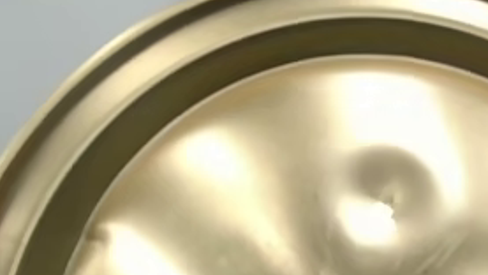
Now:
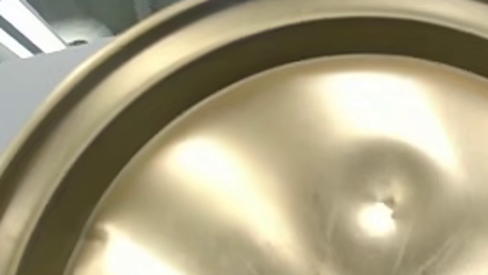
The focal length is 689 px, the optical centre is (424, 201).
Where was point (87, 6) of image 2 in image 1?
out of view
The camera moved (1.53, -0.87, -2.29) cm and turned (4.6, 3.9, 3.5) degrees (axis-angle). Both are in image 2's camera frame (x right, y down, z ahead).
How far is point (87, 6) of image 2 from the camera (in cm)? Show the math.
In image 1: out of view, so can't triangulate
Depth by eye ≈ 320.6 cm
